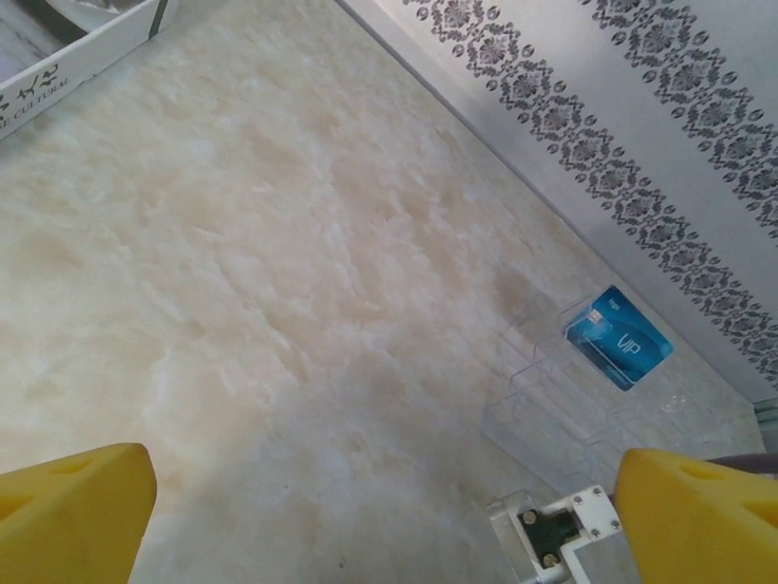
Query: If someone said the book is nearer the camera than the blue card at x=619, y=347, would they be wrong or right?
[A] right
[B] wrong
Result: A
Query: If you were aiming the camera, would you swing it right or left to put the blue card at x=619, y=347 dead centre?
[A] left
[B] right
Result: B
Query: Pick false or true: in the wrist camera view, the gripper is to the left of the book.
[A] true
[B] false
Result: B
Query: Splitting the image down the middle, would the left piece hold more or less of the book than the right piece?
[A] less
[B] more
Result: B
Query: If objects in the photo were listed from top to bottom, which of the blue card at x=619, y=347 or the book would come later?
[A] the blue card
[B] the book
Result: A
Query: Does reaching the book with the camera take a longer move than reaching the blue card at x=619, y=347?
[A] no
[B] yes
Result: A
